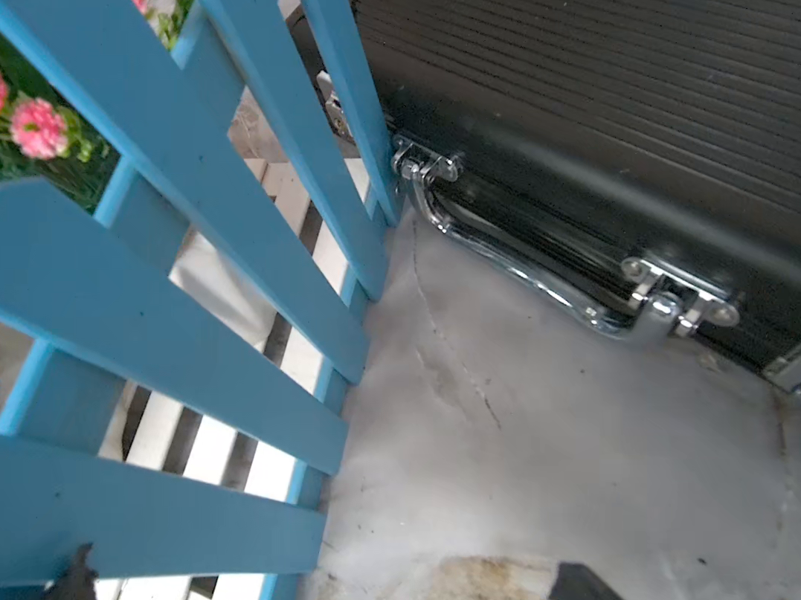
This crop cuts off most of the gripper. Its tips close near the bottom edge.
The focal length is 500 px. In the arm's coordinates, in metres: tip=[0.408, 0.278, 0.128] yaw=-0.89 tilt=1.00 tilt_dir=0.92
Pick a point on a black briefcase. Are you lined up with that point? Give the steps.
Black briefcase: at (712, 76)
Where the gripper would land if it went straight down: (428, 593)
Offset right in the image: about 0.112 m
Offset up in the image: about 0.133 m
Image right, in the arm's axes = (cos(yaw), sin(yaw)) = (cos(-0.89), sin(-0.89)) = (0.629, -0.777)
Image up, in the arm's axes = (-sin(yaw), cos(yaw)) = (0.777, 0.629)
Move = offset right * image right + offset up * image up = 0.112 * (0.629, -0.777) + 0.133 * (0.777, 0.629) = (0.174, -0.003) m
Goal = tip + move = (0.408, 0.278) + (0.174, -0.003) = (0.582, 0.275) m
Length of the move = sqrt(0.174^2 + (-0.003)^2) = 0.174 m
Lined up (within 0.02 m)? 0.174 >= 0.02, so no
